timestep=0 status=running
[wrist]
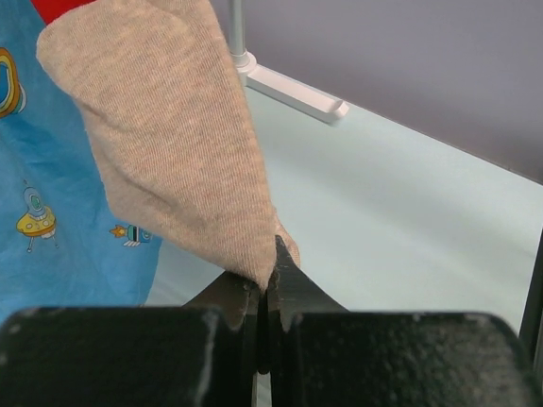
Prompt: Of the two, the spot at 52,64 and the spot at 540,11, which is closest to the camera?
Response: the spot at 52,64

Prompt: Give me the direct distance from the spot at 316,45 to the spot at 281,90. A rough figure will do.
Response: 0.10 metres

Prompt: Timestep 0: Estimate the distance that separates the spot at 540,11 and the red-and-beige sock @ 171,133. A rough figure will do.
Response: 0.48 metres

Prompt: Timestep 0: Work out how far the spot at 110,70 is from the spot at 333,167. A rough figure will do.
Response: 0.42 metres

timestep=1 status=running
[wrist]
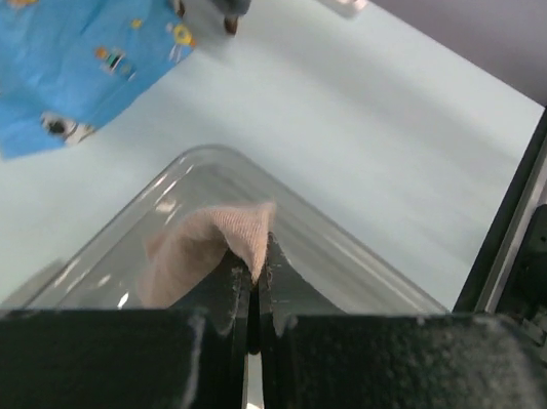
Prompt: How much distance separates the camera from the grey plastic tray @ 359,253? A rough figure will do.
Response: 0.35 metres

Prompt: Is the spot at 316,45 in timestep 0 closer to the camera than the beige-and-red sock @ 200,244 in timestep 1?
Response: no

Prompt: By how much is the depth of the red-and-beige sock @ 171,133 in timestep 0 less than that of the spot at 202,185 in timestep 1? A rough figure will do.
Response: 0.29 metres

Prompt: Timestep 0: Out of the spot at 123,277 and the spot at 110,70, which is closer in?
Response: the spot at 110,70

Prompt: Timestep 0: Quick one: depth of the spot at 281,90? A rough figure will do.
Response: 0.55 metres

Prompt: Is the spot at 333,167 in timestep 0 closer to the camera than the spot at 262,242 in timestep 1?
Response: no

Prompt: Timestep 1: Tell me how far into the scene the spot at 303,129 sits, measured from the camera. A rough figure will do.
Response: 0.49 metres

